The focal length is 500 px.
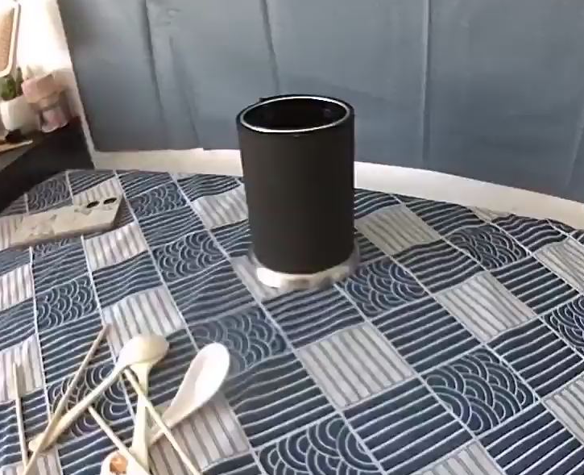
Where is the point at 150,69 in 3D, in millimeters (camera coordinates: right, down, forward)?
(-216, -267, 721)

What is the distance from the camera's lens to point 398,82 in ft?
1.97

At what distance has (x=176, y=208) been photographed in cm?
63.5

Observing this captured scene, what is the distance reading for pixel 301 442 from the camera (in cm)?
33.8

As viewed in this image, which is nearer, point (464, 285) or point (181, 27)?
point (464, 285)

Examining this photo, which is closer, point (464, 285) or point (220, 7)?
point (464, 285)

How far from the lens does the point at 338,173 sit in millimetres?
440

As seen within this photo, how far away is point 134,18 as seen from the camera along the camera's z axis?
0.68 metres

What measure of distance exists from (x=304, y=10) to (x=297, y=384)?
0.46m

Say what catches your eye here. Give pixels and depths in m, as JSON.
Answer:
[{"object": "black cylindrical holder", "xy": [296, 185], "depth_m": 0.430}, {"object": "phone", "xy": [70, 220], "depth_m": 0.628}]

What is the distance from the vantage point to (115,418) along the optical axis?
366 millimetres

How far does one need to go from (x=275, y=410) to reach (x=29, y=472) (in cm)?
20.6

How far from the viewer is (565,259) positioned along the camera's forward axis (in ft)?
1.64

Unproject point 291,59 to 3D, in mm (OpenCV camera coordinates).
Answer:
(-3, -240, 635)

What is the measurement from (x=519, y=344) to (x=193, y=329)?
0.30 metres

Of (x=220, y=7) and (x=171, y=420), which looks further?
(x=220, y=7)

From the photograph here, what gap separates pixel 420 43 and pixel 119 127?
0.51 meters

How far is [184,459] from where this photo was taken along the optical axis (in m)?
0.31
